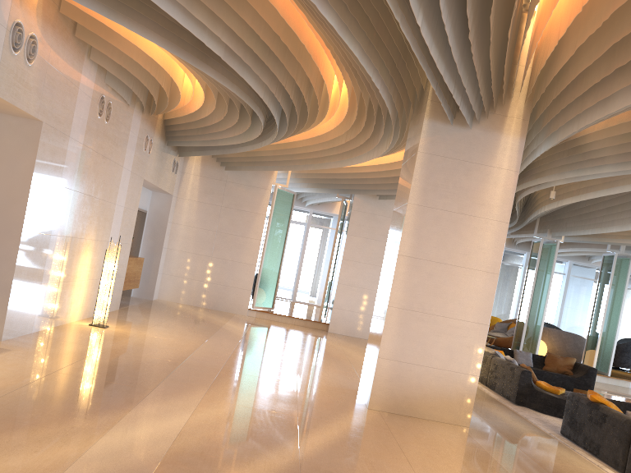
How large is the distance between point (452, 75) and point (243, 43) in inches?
89.0

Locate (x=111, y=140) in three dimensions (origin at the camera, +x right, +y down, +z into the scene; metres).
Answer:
(-3.20, -1.51, 11.59)

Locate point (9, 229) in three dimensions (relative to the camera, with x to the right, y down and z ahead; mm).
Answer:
(-3554, -77, 8549)

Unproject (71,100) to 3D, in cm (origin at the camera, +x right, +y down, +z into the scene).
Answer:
(-310, -173, 946)

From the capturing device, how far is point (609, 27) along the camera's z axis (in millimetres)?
6096

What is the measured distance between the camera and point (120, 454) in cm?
503

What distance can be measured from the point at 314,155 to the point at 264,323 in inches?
182

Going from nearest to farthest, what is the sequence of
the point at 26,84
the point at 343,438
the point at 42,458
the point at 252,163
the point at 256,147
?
1. the point at 42,458
2. the point at 343,438
3. the point at 26,84
4. the point at 256,147
5. the point at 252,163

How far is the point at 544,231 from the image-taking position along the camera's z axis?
19.3 meters

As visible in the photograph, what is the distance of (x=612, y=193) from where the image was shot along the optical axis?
11141mm

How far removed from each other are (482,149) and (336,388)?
366 centimetres

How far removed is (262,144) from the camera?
43.7 ft

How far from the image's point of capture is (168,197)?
58.5 ft

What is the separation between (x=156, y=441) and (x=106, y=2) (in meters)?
4.11

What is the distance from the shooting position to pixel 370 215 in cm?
1830

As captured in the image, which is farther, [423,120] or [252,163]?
[252,163]

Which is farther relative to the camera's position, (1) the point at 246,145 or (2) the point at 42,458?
(1) the point at 246,145

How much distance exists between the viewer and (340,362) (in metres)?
12.5

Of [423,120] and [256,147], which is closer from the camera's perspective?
[423,120]

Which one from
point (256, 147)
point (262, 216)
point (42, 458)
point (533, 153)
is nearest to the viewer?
point (42, 458)

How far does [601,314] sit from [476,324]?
11.7m

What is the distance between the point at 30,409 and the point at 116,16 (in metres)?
3.79

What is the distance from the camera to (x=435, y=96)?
8.74 meters
